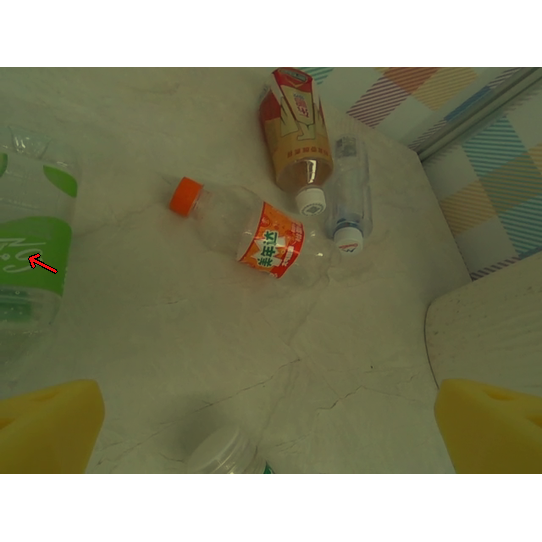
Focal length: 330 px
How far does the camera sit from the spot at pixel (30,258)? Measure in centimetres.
15.7
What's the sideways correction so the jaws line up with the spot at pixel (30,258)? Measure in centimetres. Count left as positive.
11.3
